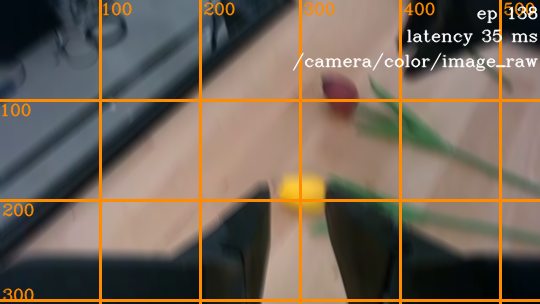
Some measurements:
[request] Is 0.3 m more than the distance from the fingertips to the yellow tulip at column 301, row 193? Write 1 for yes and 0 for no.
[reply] 1
